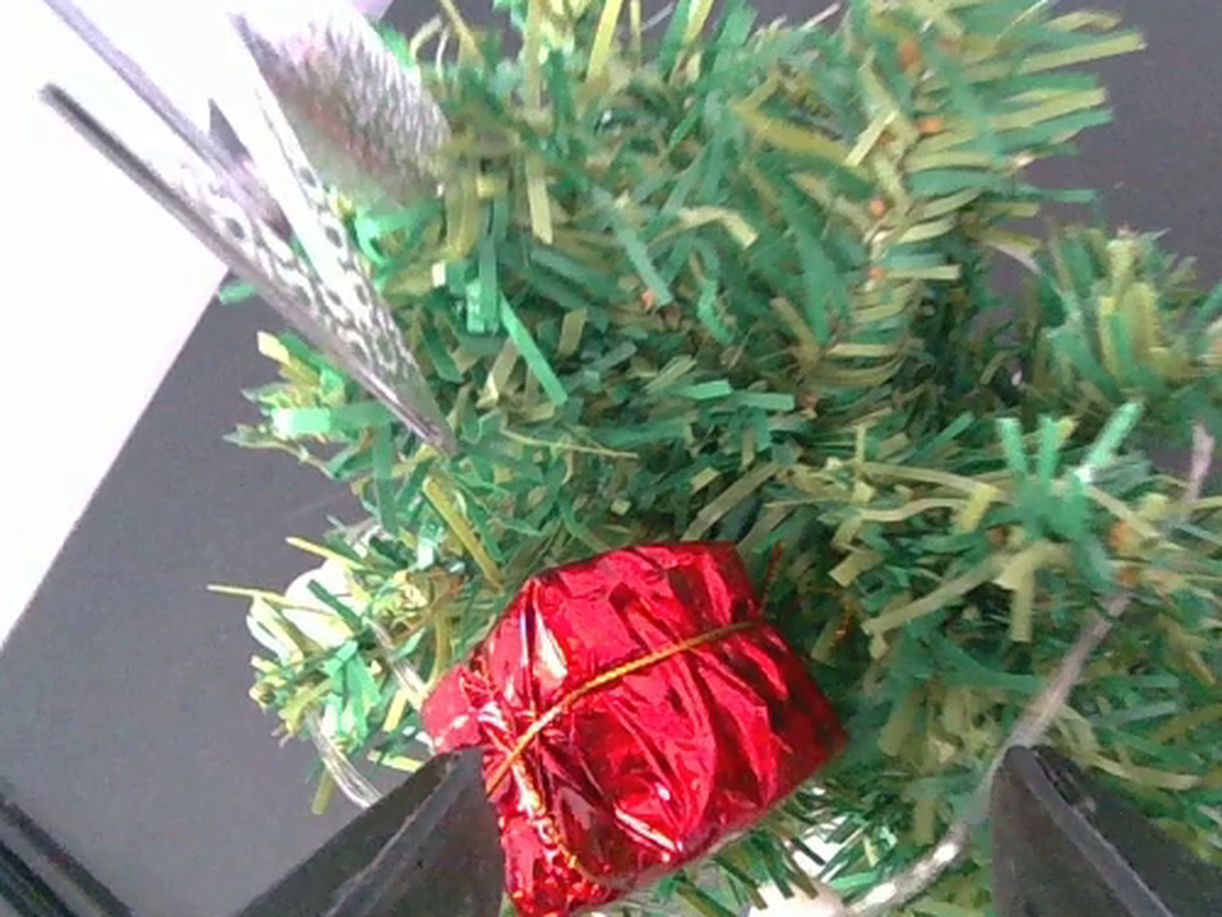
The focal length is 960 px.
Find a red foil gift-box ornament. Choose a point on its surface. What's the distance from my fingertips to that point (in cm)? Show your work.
Where the fingertips would meet: at (746, 798), depth ≈ 9.6 cm
Red foil gift-box ornament: at (643, 717), depth ≈ 10.3 cm
Ahead = object depth - fingertip depth = 10.3 - 9.6 = 0.7 cm
Right of the fingertips ≈ -1.1 cm
Down from the fingertips ≈ -0.6 cm
Distance = √(ahead² + right² + down²) = √(0.7² + (-1.1)² + (-0.6)²) = 1.4 cm
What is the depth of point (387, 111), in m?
0.074
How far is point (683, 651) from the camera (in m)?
0.108
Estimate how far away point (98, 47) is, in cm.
4.6
